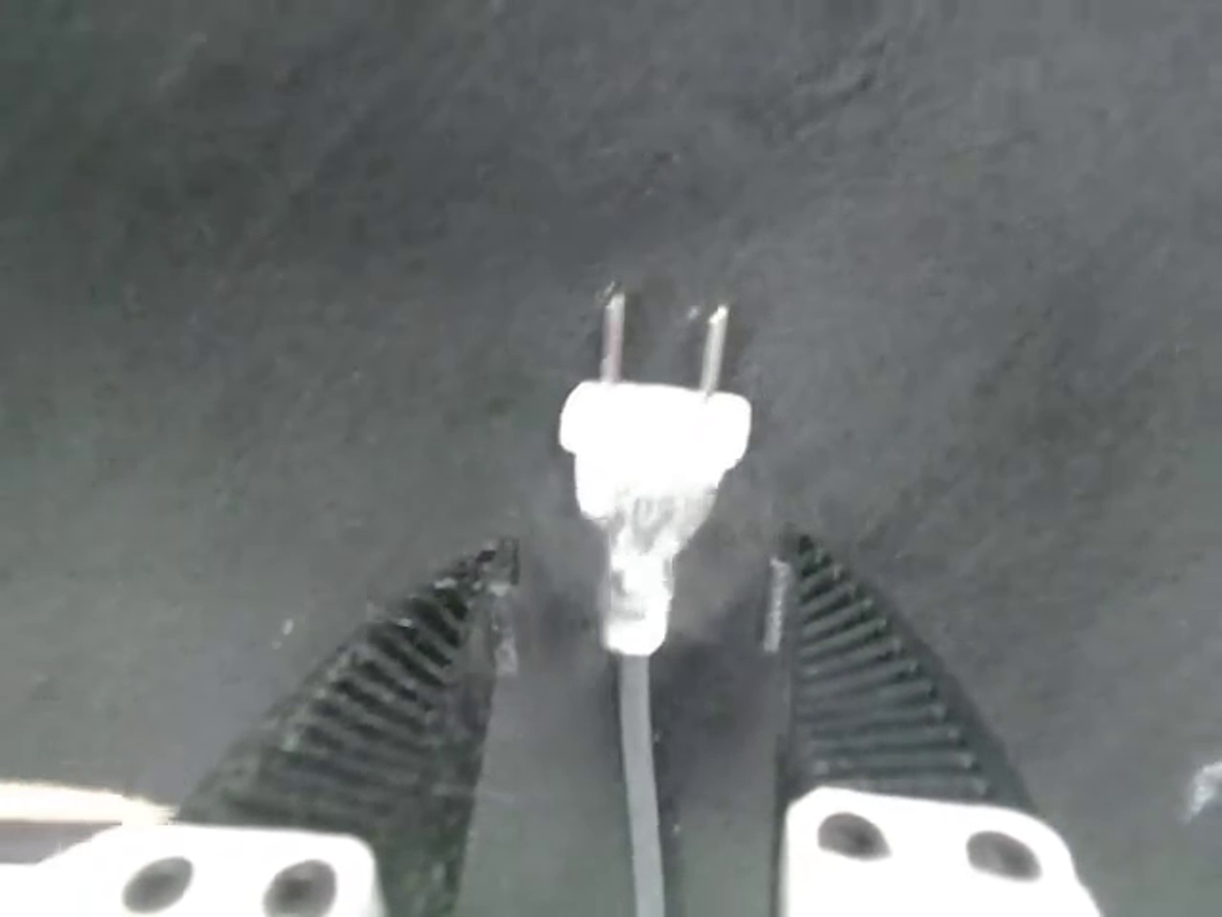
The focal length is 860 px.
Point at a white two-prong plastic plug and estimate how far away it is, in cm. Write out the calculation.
Location: (655, 447)
Endpoints: (560, 434), (715, 498)
Apparent size = √((715 - 560)² + (498 - 434)²) = 168 px
Physical size ≈ 2.6 cm
Distance from the camera = focal length · physical size / apparent size = 860 · 2.6 / 168 = 13.3 cm
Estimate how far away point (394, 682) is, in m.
0.10
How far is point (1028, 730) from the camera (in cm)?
15.2
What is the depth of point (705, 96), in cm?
11.0
